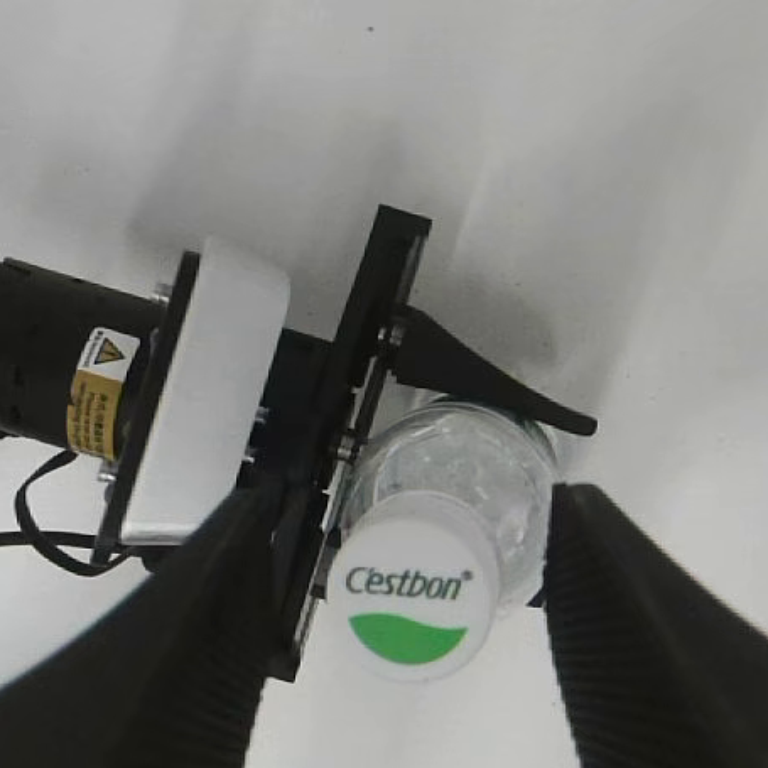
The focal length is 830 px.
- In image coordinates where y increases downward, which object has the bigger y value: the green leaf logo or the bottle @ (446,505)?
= the green leaf logo
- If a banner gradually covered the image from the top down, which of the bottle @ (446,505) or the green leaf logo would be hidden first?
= the bottle
